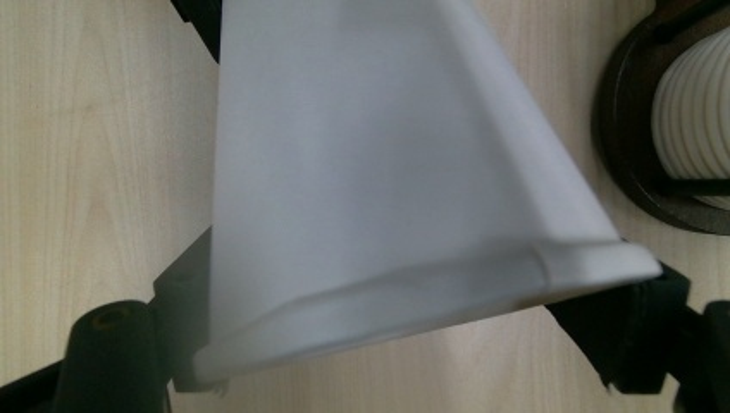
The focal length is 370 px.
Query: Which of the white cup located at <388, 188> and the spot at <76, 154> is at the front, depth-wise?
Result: The white cup located at <388, 188> is closest.
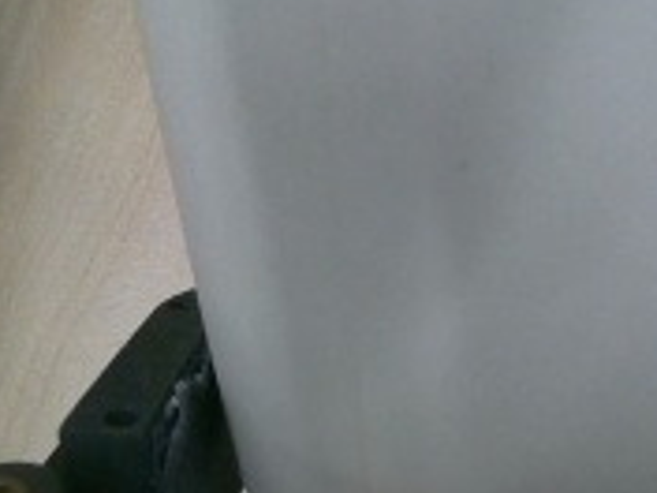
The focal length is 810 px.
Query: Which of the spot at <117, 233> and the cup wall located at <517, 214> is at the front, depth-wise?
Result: The cup wall located at <517, 214> is closest.
